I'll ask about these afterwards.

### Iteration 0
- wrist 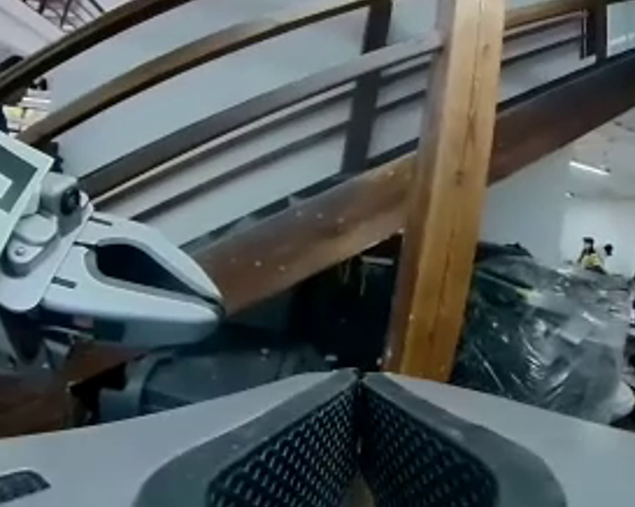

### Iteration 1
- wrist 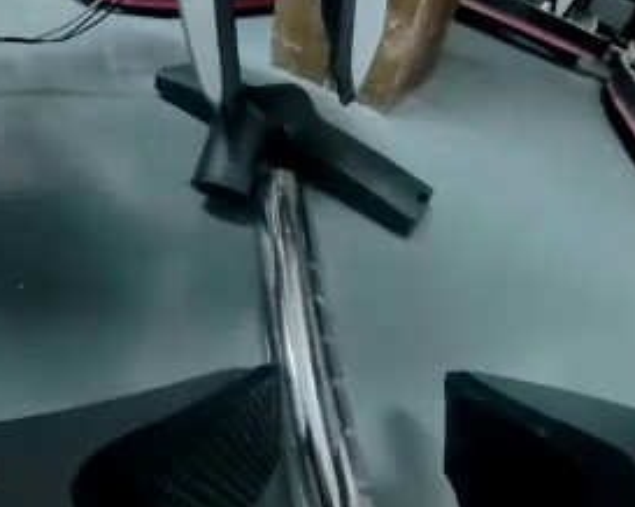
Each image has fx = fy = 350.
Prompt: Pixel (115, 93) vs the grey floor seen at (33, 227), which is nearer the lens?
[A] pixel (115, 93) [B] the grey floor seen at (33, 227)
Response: B

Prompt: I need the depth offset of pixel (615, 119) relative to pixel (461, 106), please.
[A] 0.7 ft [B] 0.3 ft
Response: B

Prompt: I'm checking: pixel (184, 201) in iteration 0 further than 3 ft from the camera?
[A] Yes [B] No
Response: A

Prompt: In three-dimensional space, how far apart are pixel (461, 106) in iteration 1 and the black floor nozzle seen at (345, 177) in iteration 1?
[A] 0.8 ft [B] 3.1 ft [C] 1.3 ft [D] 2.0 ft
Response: A

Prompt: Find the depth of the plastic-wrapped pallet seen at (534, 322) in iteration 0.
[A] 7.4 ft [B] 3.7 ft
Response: B

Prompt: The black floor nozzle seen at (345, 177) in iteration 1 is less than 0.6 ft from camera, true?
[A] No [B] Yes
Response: A

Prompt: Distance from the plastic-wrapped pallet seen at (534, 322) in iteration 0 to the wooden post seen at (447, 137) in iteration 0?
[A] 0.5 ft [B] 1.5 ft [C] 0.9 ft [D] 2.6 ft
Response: D

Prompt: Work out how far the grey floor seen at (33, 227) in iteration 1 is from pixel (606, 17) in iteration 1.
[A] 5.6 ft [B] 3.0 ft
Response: A

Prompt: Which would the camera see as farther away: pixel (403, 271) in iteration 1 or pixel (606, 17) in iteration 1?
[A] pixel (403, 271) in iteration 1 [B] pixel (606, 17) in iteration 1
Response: B

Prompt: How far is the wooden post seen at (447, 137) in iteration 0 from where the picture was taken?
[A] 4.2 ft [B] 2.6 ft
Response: B

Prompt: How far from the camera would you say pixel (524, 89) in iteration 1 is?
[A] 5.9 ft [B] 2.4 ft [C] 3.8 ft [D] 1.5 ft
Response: D

